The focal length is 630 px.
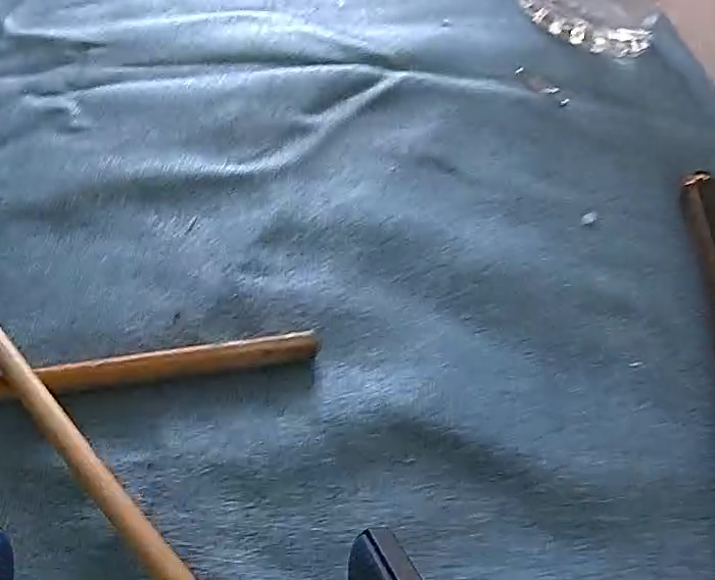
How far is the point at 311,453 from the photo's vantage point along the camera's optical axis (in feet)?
0.492

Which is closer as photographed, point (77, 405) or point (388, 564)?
point (388, 564)

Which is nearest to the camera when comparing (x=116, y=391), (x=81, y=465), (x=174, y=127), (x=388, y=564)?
(x=388, y=564)

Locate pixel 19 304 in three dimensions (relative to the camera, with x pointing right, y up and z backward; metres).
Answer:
(-0.099, -0.003, -0.166)

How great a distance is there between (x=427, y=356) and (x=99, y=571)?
10.1 cm

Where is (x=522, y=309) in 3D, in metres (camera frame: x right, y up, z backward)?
(0.050, -0.005, -0.186)

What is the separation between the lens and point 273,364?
164mm

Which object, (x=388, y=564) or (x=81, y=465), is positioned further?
(x=81, y=465)

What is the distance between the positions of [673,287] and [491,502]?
0.110 metres

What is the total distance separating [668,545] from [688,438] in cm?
3.5

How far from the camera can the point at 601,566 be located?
0.141 meters

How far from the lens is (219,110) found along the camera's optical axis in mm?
228

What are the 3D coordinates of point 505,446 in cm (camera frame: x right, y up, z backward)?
(4.0, -3.9, -15.8)

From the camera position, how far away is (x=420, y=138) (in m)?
0.229

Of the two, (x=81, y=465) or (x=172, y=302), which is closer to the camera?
(x=81, y=465)

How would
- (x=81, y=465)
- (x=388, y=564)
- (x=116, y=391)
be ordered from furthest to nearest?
1. (x=116, y=391)
2. (x=81, y=465)
3. (x=388, y=564)

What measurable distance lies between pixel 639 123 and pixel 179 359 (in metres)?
0.229

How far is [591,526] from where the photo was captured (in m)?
0.147

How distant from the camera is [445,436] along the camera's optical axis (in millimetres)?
158

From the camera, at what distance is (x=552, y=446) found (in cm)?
16.0

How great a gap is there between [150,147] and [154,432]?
0.112m

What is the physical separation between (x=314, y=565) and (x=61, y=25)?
0.903 feet

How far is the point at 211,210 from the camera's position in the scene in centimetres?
19.7
